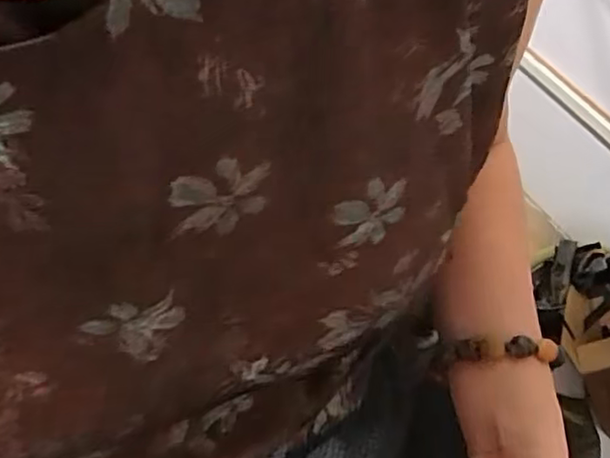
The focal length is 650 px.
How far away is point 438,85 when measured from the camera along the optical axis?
0.825 ft

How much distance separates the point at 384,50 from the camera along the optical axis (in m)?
0.232

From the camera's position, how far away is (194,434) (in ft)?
1.207

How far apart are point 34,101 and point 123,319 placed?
0.093m

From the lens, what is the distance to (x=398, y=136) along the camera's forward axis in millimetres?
256

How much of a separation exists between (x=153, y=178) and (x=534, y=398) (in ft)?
0.883

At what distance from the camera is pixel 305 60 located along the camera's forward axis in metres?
0.216

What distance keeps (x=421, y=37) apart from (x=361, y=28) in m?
0.029

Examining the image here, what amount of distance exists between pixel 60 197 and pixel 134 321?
0.059 m

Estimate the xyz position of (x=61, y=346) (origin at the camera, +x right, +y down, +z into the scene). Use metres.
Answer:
(-0.077, 0.035, 0.247)

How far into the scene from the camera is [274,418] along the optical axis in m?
0.374

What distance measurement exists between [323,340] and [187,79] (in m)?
0.145

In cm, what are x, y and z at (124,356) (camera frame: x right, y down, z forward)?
(-5.9, 4.1, 25.7)

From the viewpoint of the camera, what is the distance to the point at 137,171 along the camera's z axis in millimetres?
208

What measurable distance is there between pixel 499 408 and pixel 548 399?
30mm

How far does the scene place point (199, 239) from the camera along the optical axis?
0.800ft

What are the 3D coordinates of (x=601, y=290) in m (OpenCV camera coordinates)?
(0.439, 0.091, 0.917)

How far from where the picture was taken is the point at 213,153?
219 mm
